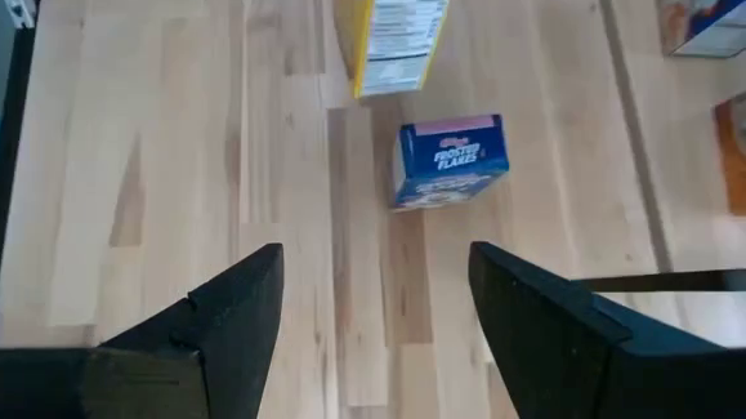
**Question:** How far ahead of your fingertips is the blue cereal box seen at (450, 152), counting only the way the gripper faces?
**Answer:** Estimated 17.9 cm.

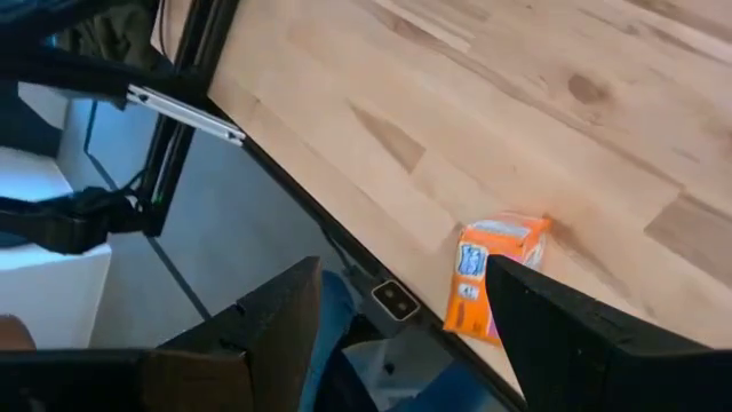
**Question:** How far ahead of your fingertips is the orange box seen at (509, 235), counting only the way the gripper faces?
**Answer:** Estimated 11.4 cm.

